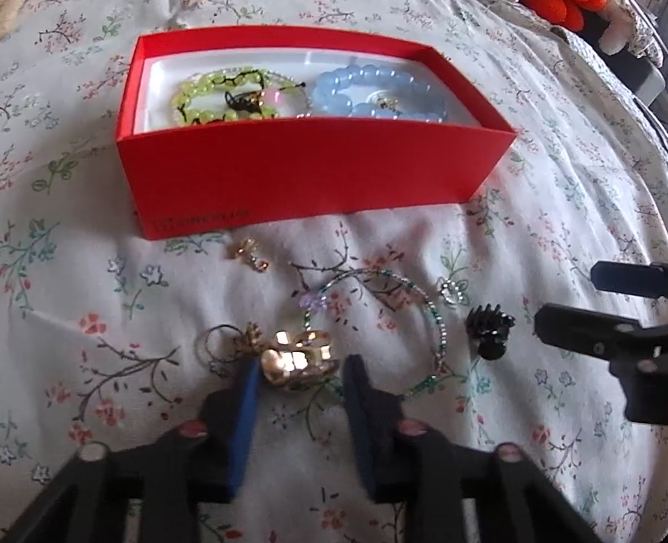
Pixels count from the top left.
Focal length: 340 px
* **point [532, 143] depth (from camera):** 0.249 m
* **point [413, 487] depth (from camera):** 0.062 m
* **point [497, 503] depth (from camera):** 0.056 m
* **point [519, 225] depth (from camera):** 0.189 m
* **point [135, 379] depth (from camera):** 0.103 m
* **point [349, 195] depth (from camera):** 0.153 m
